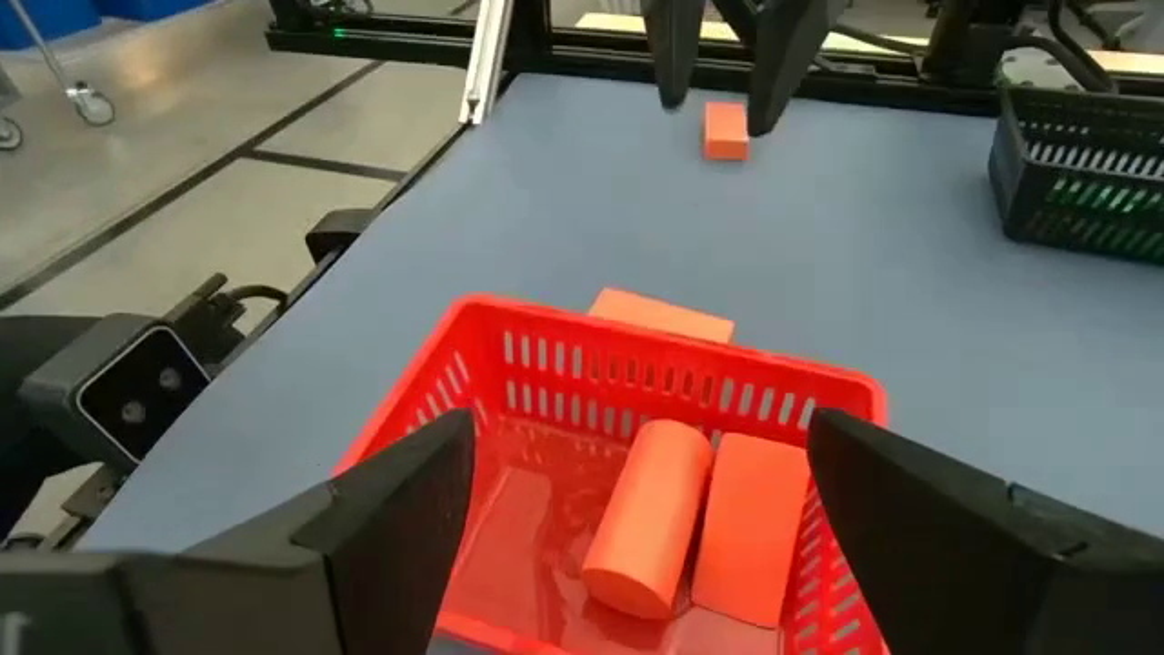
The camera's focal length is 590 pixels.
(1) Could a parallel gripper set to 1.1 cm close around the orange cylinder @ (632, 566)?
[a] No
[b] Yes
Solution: a
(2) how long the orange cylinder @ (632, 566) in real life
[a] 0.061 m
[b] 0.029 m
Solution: a
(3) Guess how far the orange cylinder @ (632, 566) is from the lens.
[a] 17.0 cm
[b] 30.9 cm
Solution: a
